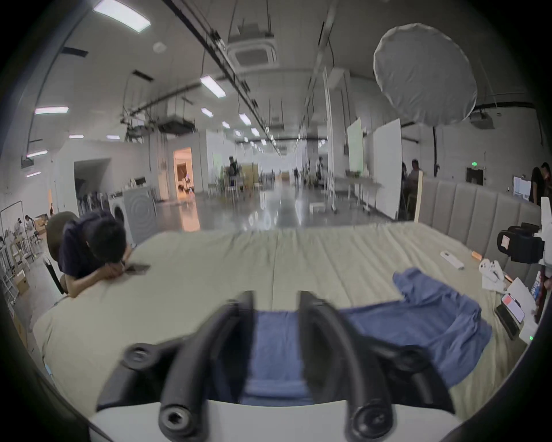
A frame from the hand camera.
The distance between the lens and the spot at column 414, row 188 is two hundred ninety-six centimetres.
Of the spot at column 415, row 161 and the spot at column 271, row 86, the more remote from the camera is the spot at column 271, row 86.
From the viewpoint of this photo, the spot at column 348, row 212 is three hundred twenty-seven centimetres away.
Measured from the camera, the spot at column 337, row 165 is five hundred thirty-three centimetres away.
The depth of the spot at column 164, row 253 is seventy centimetres.
The camera depth at the spot at column 160, row 162 is five hundred eighty-four centimetres.
The direct distance between the spot at column 271, row 86 and the spot at column 164, row 253 works out to seven hundred forty centimetres.
